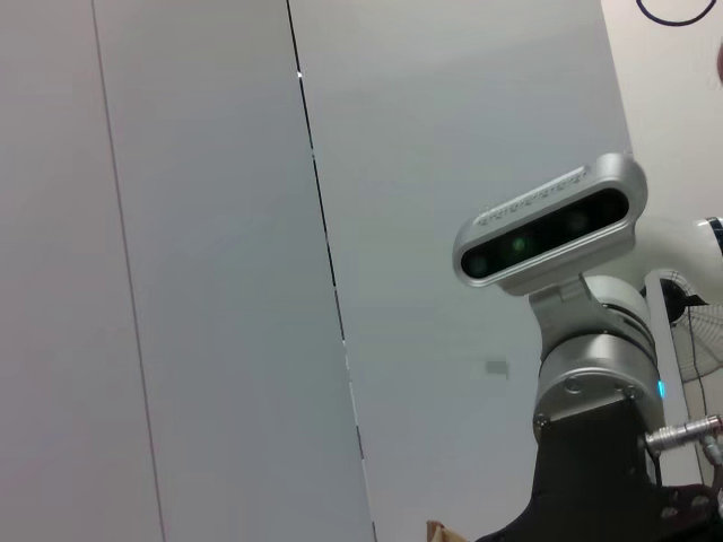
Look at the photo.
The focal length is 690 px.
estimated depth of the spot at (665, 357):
80 centimetres.
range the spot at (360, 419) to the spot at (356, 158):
35 centimetres.
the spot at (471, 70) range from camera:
88 centimetres.
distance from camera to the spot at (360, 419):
92 centimetres.
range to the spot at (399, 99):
92 centimetres.
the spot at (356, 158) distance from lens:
94 centimetres.
